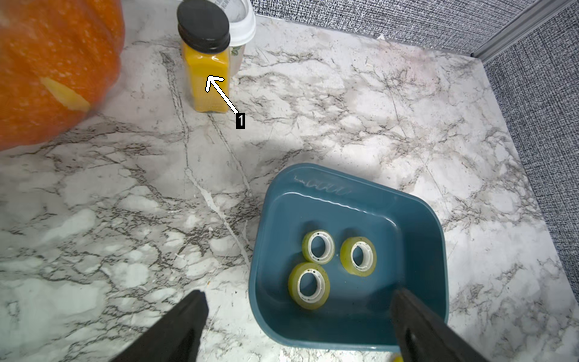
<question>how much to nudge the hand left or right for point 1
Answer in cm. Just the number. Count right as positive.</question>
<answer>-8.7</answer>
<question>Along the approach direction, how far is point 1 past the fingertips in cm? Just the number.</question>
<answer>16.4</answer>
